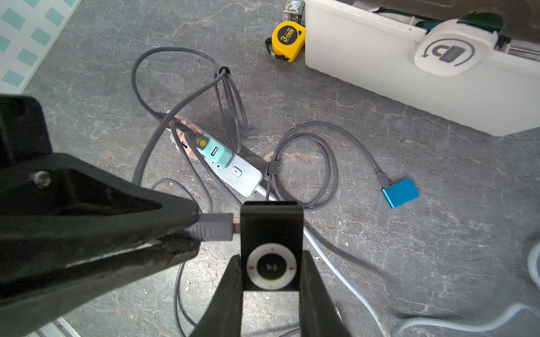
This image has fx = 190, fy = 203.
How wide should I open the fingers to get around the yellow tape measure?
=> 5.7 cm
